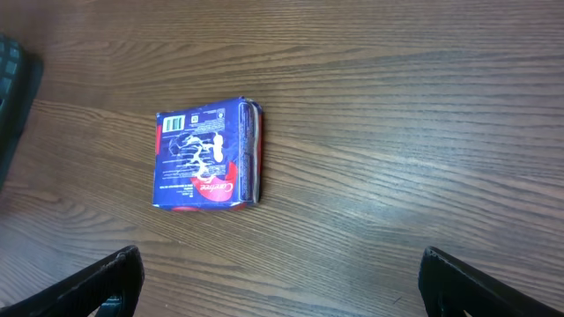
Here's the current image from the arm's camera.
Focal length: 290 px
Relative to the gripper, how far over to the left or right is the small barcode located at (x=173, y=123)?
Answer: It comes to 13 cm to the left.
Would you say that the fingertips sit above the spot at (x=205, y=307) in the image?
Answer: Yes.
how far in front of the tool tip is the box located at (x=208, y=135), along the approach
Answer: About 23 cm along the axis.
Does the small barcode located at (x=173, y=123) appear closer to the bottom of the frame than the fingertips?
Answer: No.
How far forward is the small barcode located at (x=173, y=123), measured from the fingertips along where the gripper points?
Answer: The small barcode located at (x=173, y=123): 26 cm.
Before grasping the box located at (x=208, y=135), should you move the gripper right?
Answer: No
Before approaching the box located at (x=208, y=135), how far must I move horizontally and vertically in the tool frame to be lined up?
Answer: You'd move 8 cm to the left and 4 cm down.
